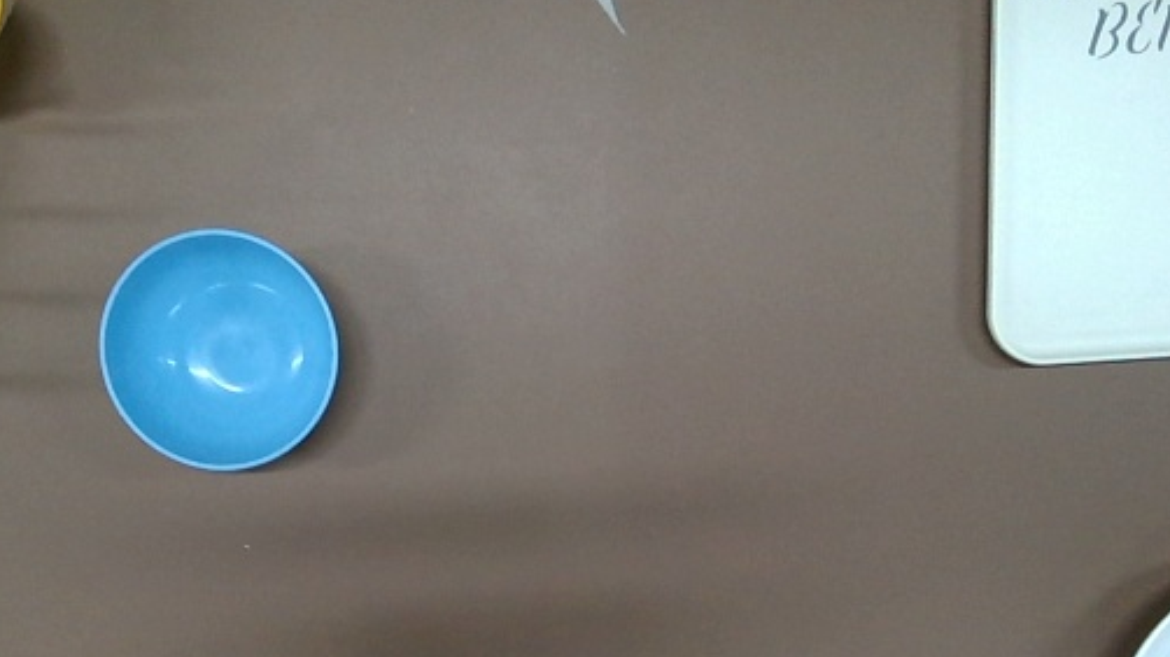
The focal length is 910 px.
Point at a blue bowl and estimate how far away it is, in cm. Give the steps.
Position in the image: (215, 329)
Edge pixels: (219, 231), (219, 469)
Apparent size = 469 - 231 = 238 px
True size ~ 13.4 cm
Depth = focal length * true size / apparent size = 910 * 13.4 / 238 = 51.2 cm
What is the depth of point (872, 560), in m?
0.57
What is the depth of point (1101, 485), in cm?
56.4
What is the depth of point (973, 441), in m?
0.56
